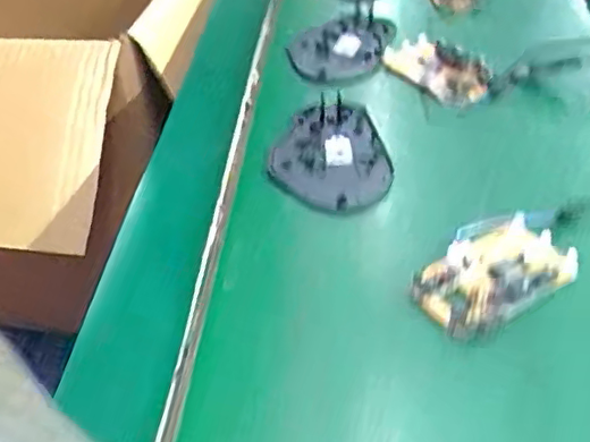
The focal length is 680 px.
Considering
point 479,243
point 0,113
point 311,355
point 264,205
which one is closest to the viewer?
point 479,243

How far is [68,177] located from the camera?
1.902 ft

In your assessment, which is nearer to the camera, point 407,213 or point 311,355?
point 407,213

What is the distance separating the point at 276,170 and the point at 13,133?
277 mm

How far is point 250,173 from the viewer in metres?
0.429

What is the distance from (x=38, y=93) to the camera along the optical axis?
0.552 m

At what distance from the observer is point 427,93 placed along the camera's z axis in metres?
0.491

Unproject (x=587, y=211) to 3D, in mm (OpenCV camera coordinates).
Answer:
(165, -5, 388)

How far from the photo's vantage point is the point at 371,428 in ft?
1.548

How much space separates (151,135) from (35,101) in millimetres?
101

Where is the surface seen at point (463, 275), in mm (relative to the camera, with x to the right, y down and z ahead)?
(86, 28, 348)

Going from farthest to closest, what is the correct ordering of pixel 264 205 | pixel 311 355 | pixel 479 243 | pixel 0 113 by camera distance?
pixel 0 113 → pixel 311 355 → pixel 264 205 → pixel 479 243

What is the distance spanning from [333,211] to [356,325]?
9.1 centimetres

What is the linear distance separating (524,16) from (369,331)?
0.340m

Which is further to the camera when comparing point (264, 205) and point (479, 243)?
point (264, 205)

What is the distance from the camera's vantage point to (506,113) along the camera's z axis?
1.618ft

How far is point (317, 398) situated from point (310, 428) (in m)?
0.024

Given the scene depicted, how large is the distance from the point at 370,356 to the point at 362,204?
4.64 inches

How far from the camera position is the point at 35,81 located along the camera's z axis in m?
0.550

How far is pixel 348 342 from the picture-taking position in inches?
17.98

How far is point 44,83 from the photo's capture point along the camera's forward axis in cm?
54.6

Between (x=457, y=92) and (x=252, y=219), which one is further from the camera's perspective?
(x=457, y=92)

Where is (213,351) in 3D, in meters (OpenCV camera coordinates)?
(-0.059, 0.095, 0.490)
